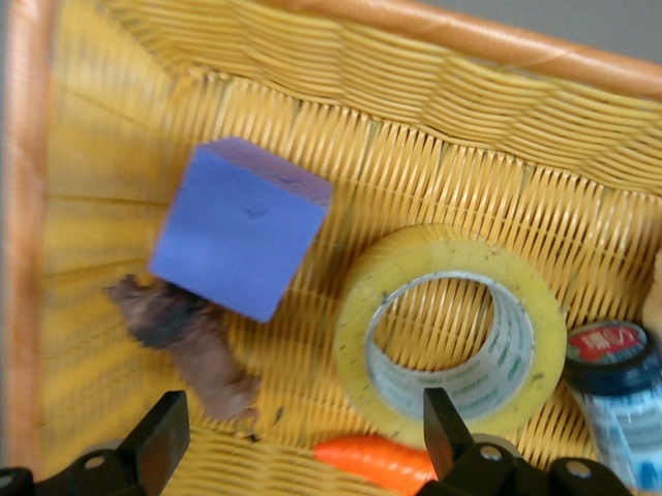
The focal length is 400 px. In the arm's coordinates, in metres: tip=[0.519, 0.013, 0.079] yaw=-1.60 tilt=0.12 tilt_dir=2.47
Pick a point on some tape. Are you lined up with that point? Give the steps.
Tape: at (450, 331)
Going straight down, the gripper lands at: (323, 321)
Gap right in the image ≈ 0.075 m
Gap up in the image ≈ -0.006 m
Image right, in the arm's axes = (cos(yaw), sin(yaw)) = (cos(-1.60), sin(-1.60)) = (-0.029, -1.000)
Image up, in the arm's axes = (-sin(yaw), cos(yaw)) = (1.000, -0.029)
Move = gap right * image right + gap up * image up = 0.075 * (-0.029, -1.000) + (-0.006) * (1.000, -0.029) = (-0.008, -0.075) m
New position = tip + move = (0.519, 0.013) + (-0.008, -0.075) = (0.511, -0.062) m
Distance to move = sqrt((-0.008)^2 + (-0.075)^2) = 0.075 m
Lined up (within 0.02 m)? 0.075 >= 0.02, so no
